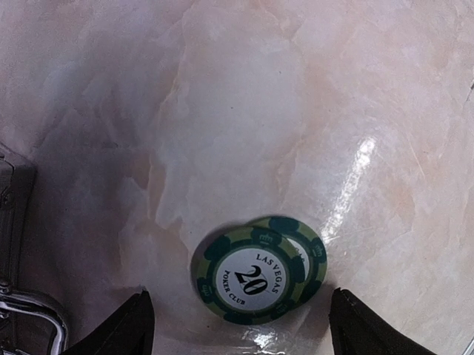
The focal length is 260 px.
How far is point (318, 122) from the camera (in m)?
0.094
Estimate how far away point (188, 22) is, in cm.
9.2
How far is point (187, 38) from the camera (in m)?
0.093
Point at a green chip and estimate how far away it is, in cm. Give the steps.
Location: (249, 276)
Opposite edges: (195, 275), (304, 275)
Span in the image = 304 - 195 = 109 px
Physical span ~ 4.0 cm
Distance from the camera = focal length * physical span / span in the image = 260 * 4.0 / 109 = 9.5 cm
